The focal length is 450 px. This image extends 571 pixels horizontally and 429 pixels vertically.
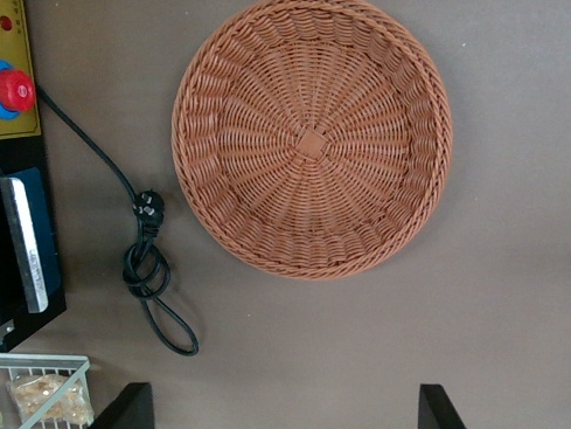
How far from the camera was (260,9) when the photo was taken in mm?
451

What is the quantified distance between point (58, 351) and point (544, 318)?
651 mm

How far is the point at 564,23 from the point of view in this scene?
45.7 cm

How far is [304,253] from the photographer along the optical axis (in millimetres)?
527

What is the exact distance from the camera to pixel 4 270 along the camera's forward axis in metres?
0.498

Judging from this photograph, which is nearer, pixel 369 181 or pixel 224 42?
pixel 224 42

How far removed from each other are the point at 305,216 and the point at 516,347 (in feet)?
1.049

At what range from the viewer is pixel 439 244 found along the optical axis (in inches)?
20.90

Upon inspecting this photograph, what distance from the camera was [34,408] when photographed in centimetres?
61.7

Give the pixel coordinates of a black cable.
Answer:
(146, 270)

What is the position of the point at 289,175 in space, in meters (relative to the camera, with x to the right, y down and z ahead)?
(0.005, -0.044, 0.530)

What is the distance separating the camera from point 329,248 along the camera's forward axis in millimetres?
526

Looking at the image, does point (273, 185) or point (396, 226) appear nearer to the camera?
point (396, 226)

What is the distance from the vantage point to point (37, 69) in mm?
552

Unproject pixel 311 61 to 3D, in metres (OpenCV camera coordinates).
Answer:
(0.029, -0.163, 0.496)

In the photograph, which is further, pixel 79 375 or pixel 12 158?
pixel 79 375

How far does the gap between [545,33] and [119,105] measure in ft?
1.553

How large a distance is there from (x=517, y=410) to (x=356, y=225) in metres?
0.343
